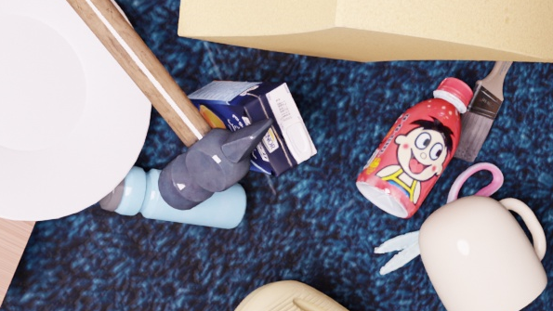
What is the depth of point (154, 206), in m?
0.675
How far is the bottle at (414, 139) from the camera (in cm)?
79.6
